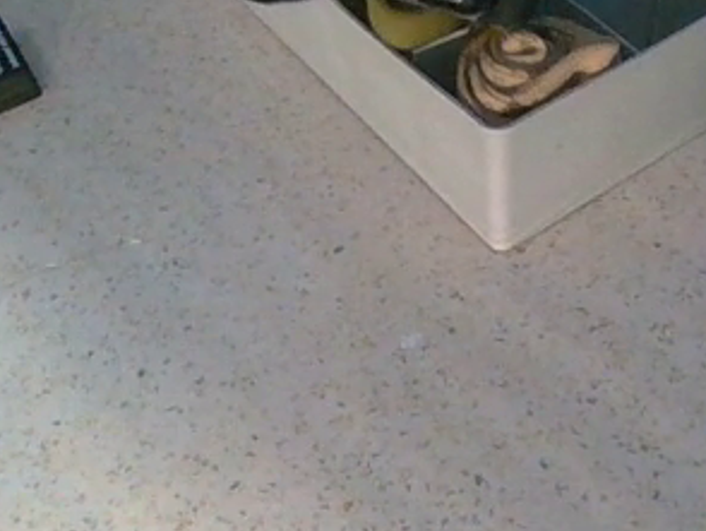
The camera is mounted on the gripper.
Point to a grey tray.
(582, 157)
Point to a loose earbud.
I don't see any loose earbud in this image.
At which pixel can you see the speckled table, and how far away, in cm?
(402, 445), 38 cm
